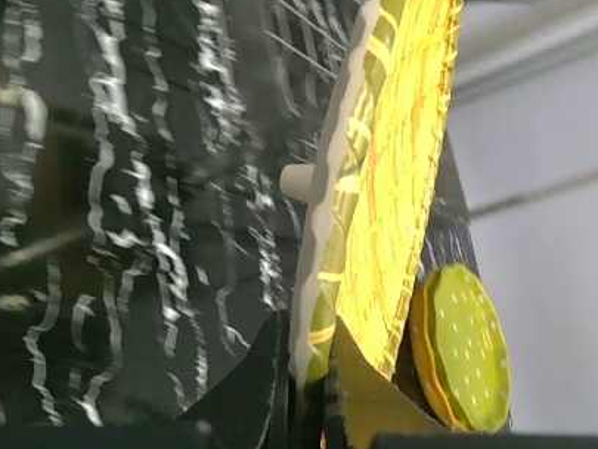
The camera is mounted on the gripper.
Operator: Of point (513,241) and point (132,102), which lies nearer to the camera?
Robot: Point (132,102).
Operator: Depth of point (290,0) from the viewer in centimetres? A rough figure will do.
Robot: 59 cm.
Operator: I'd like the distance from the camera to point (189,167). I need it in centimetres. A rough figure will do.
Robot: 39 cm.
